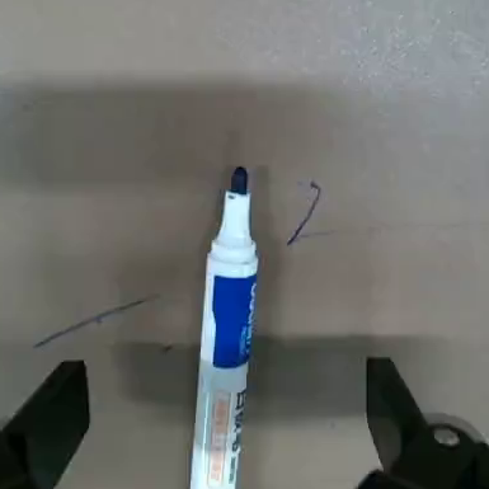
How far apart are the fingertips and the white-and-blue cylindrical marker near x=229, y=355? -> About 14mm.
